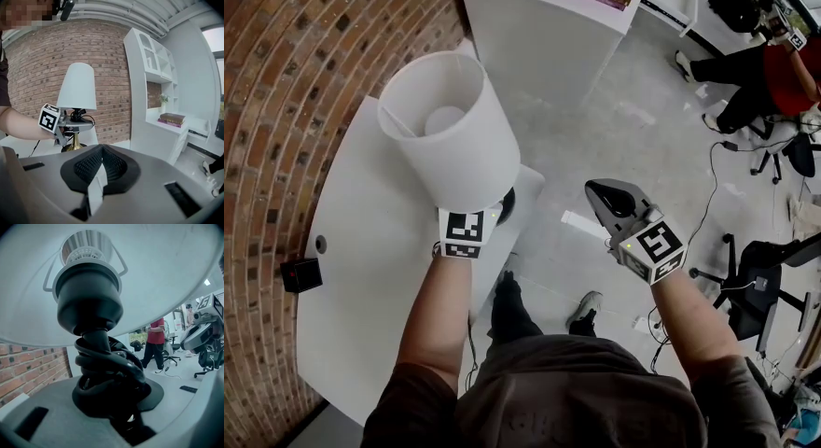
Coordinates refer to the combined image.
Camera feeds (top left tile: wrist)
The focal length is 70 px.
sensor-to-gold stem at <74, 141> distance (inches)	8.9
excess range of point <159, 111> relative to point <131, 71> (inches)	12.5
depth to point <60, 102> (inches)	6.7
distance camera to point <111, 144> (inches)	37.7
